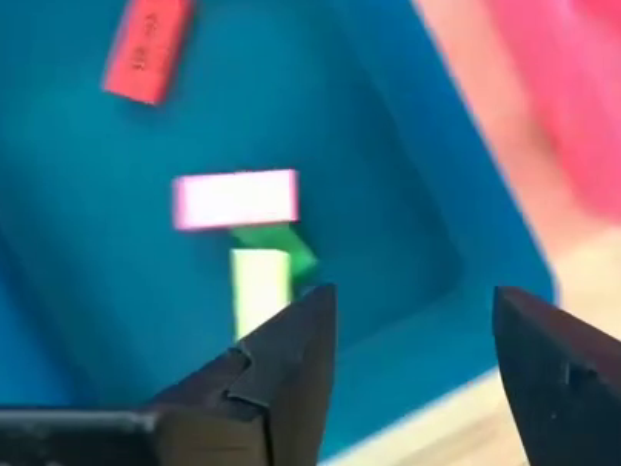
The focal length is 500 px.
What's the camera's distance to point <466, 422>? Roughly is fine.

0.22 m

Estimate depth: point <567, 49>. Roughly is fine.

0.21 m

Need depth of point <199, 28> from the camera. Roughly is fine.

0.22 m

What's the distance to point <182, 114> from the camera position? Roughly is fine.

0.22 m

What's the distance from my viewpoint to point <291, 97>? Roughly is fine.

0.22 m

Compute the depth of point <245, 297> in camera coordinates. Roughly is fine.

0.20 m

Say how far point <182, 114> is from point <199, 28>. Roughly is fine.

0.04 m

